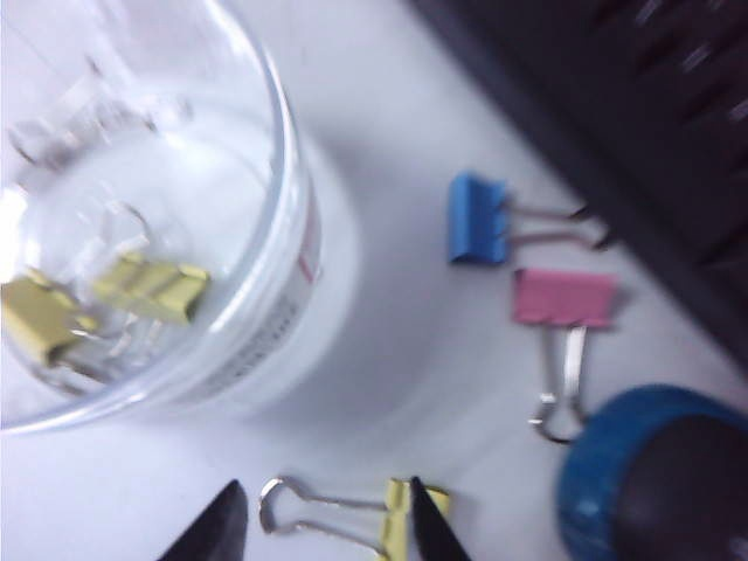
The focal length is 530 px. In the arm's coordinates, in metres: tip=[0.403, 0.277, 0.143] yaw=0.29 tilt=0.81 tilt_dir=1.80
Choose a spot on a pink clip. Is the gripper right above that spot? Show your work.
Pink clip: pixel (565, 298)
Spot straight below the gripper: (337, 462)
Offset right in the image ≈ 0.064 m
Offset up in the image ≈ 0.047 m
Image right, in the arm's axes = (cos(yaw), sin(yaw)) = (cos(0.29), sin(0.29)) = (0.958, 0.286)
Image up, in the arm's axes = (-sin(yaw), cos(yaw)) = (-0.286, 0.958)
Move = offset right · image right + offset up · image up = 0.064 · (0.958, 0.286) + 0.047 · (-0.286, 0.958) = (0.048, 0.063) m
New position = tip + move = (0.403, 0.277) + (0.048, 0.063) = (0.451, 0.340) m
Distance to move = √(0.048² + 0.063²) = 0.079 m
Lined up (within 0.02 m)? 0.079 ≥ 0.02, so no
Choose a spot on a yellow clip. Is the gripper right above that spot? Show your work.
Yellow clip: pixel (40, 314)
Spot straight below the gripper: (337, 462)
Offset right in the image ≈ -0.080 m
Offset up in the image ≈ 0.036 m
Image right, in the arm's axes = (cos(yaw), sin(yaw)) = (cos(0.29), sin(0.29)) = (0.958, 0.286)
Image up, in the arm's axes = (-sin(yaw), cos(yaw)) = (-0.286, 0.958)
Move = offset right · image right + offset up · image up = -0.080 · (0.958, 0.286) + 0.036 · (-0.286, 0.958) = (-0.087, 0.012) m
New position = tip + move = (0.403, 0.277) + (-0.087, 0.012) = (0.316, 0.289) m
Distance to move = √((-0.087)² + 0.012²) = 0.088 m
Lined up (within 0.02 m)? 0.088 ≥ 0.02, so no
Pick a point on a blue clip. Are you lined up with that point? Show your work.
Blue clip: pixel (479, 219)
Spot straight below the gripper: (337, 462)
Offset right in the image ≈ 0.040 m
Offset up in the image ≈ 0.070 m
Image right, in the arm's axes = (cos(yaw), sin(yaw)) = (cos(0.29), sin(0.29)) = (0.958, 0.286)
Image up, in the arm's axes = (-sin(yaw), cos(yaw)) = (-0.286, 0.958)
Move = offset right · image right + offset up · image up = 0.040 · (0.958, 0.286) + 0.070 · (-0.286, 0.958) = (0.018, 0.079) m
New position = tip + move = (0.403, 0.277) + (0.018, 0.079) = (0.421, 0.356) m
Distance to move = √(0.018² + 0.079²) = 0.081 m
Lined up (within 0.02 m)? 0.081 ≥ 0.02, so no
